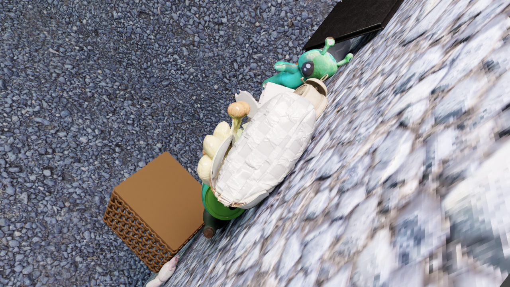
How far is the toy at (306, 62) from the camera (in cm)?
75.9
